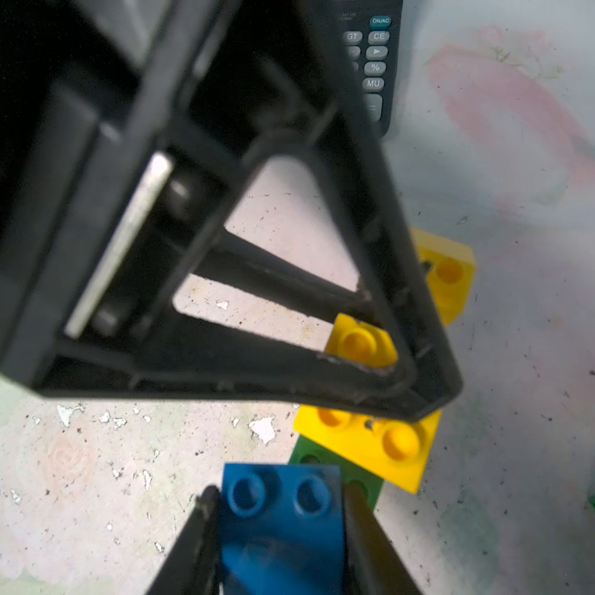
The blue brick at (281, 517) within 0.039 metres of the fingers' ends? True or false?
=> True
